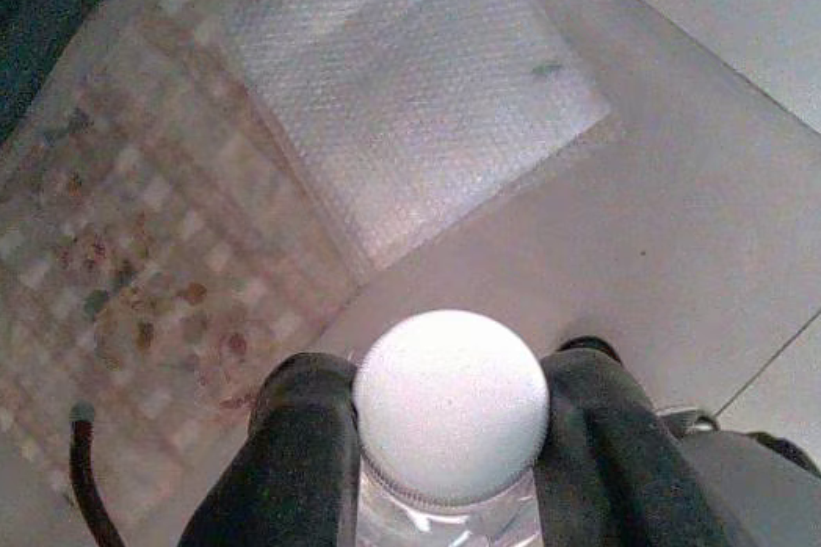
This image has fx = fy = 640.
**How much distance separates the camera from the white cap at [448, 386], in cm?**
8.8 centimeters

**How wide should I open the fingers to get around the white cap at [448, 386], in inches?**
1.0 inches

